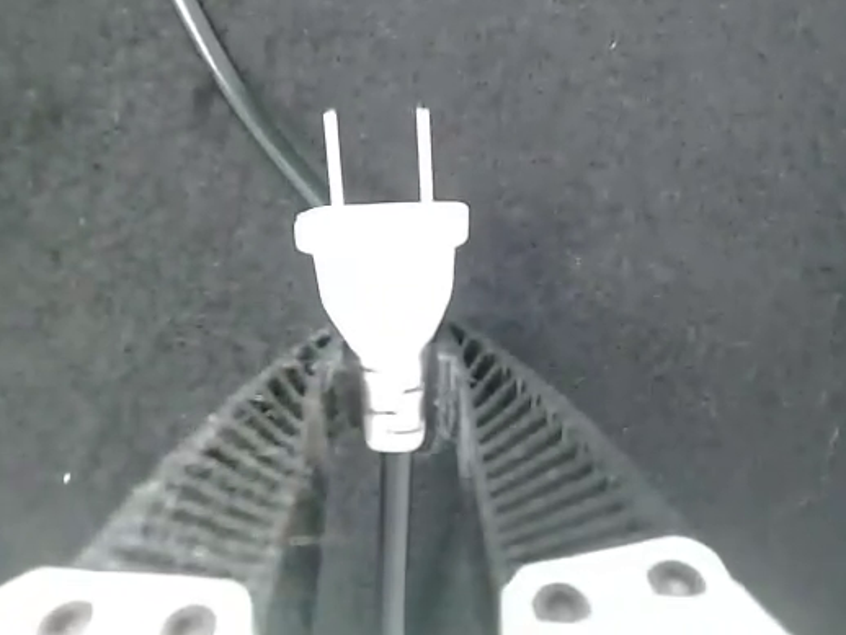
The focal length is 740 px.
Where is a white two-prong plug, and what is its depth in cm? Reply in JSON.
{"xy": [382, 257], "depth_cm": 10.9}
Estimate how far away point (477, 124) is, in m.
0.160
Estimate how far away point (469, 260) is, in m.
0.156
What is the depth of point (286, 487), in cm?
9.0
